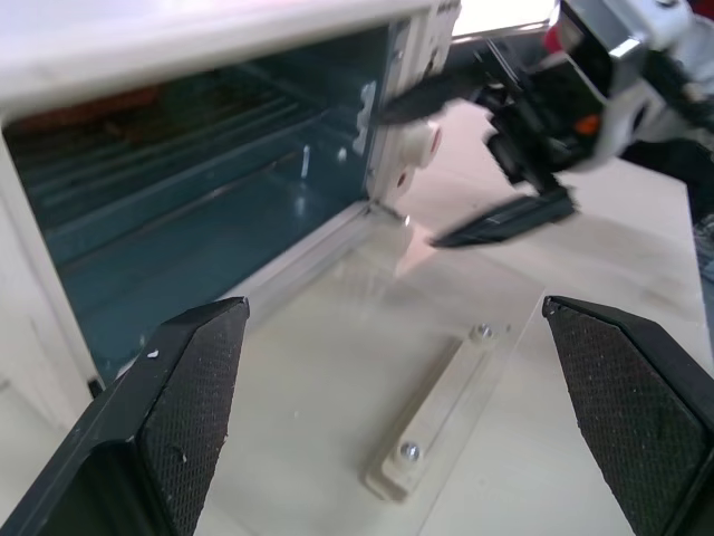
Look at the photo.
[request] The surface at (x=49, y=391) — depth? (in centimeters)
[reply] 17.7cm
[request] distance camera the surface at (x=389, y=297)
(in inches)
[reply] 12.9in
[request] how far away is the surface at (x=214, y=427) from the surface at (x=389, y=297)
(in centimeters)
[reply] 25.3cm
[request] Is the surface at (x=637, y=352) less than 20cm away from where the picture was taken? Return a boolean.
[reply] true
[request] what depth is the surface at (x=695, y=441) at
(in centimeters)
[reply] 6.0cm
